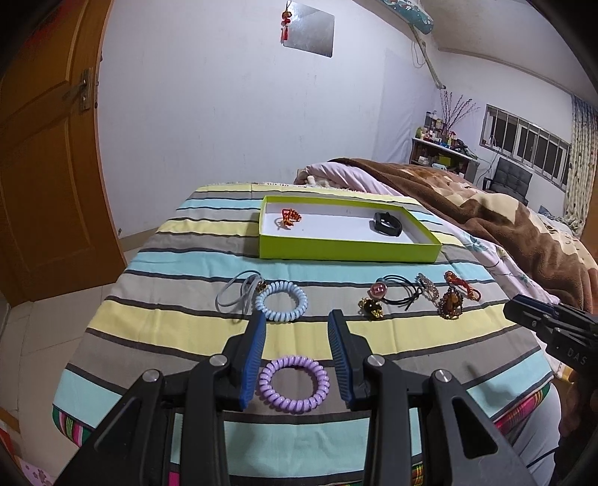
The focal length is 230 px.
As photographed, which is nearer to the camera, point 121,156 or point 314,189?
point 314,189

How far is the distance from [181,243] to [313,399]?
0.273m

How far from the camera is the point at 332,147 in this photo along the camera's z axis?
159.2 cm

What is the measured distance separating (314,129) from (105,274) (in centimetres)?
155.2

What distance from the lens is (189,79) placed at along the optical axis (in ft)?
2.791

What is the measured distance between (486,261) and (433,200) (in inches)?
13.07

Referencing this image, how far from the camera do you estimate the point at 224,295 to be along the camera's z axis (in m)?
0.237

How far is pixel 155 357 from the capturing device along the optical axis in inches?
6.34

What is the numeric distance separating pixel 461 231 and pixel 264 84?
4.207 ft

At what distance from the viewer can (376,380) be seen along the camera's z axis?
6.8 centimetres

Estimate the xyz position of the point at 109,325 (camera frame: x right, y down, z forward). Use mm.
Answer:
(-195, 72, 174)

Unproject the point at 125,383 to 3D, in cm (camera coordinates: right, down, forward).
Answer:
(-14.3, 10.7, 13.2)

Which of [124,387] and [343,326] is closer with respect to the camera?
[343,326]

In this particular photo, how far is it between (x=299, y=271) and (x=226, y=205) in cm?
23.6

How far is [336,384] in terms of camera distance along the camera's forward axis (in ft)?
0.536

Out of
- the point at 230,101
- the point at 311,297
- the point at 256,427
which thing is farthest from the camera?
the point at 230,101

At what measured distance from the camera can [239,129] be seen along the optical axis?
117.5 cm

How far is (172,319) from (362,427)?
196 mm

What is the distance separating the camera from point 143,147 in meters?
0.931

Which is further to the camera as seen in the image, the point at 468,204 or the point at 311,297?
the point at 468,204

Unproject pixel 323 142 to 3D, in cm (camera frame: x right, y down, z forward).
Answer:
(20.7, -83.8, 153.1)

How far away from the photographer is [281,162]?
1444mm

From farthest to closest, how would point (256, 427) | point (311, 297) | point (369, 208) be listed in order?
point (369, 208)
point (311, 297)
point (256, 427)
